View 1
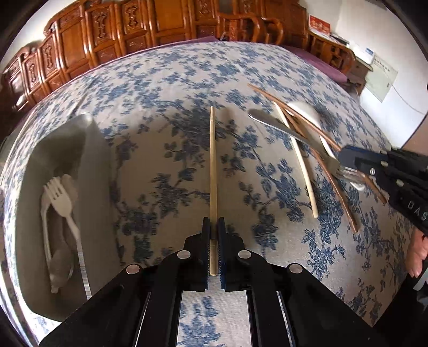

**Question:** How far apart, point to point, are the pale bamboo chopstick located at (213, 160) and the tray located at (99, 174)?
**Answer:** 0.114 metres

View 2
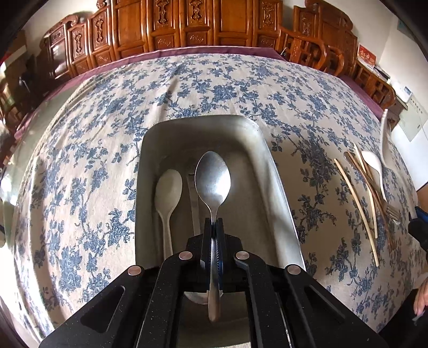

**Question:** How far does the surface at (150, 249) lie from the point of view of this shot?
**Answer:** 0.128 metres

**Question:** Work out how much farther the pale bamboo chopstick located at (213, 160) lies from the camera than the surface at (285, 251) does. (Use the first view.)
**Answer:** 0.033 metres

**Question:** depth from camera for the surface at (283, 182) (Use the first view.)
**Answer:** 0.159 metres

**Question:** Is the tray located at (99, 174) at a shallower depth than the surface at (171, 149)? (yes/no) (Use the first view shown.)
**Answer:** Yes

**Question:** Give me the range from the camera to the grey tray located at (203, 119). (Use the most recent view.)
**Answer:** 0.171 metres

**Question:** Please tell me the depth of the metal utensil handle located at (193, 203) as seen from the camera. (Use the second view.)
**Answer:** 0.176 metres

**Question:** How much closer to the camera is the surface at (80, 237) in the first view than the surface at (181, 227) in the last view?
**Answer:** 0.087 metres

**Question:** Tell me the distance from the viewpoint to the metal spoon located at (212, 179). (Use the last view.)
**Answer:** 0.138 metres

